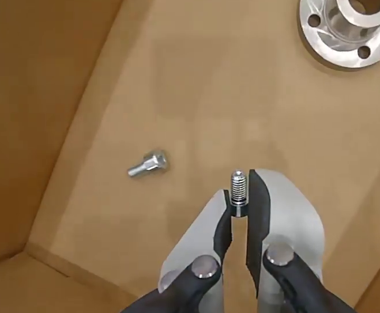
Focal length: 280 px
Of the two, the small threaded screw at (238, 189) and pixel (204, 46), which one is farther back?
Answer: Pixel (204, 46) sits farther back.
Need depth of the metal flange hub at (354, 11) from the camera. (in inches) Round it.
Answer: Estimated at 4 in.
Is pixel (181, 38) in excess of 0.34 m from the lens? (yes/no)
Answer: No.
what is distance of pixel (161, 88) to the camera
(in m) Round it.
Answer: Approximately 0.16 m.
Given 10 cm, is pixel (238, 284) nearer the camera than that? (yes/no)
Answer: No.
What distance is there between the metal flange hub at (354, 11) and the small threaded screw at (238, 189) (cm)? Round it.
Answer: Best guess: 9 cm.
